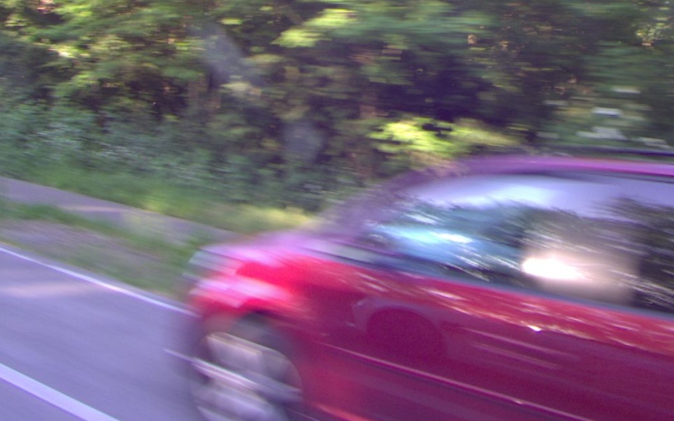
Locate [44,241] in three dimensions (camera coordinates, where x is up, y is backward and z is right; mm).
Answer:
(-331, -8639, -3486)

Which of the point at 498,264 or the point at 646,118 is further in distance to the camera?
the point at 646,118

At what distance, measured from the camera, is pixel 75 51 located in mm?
17746

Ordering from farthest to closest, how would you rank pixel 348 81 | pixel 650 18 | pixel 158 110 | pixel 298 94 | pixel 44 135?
pixel 158 110, pixel 44 135, pixel 298 94, pixel 348 81, pixel 650 18

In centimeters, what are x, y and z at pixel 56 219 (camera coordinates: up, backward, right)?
(-9, -1004, -390)

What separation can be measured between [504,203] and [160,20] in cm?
1062

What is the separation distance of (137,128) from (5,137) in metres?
2.77

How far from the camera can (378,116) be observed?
1303cm

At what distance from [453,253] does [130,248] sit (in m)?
6.24

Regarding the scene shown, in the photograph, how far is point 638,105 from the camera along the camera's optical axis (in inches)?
445

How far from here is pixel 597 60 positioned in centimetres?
1224

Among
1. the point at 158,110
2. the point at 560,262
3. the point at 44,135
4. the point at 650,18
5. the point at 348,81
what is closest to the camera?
the point at 560,262

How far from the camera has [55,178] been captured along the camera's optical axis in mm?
13882

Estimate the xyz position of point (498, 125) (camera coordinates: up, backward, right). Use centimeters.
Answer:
(157, -1297, 309)

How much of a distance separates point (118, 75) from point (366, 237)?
15838 mm

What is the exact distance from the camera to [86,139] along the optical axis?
1476cm

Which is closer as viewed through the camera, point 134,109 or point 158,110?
point 134,109

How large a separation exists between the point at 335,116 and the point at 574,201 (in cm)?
1046

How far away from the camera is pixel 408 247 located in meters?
3.17

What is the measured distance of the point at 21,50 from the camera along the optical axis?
16906 mm

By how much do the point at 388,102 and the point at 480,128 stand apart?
1871 mm

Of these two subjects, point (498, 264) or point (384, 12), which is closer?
point (498, 264)

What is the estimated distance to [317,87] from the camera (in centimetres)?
1294
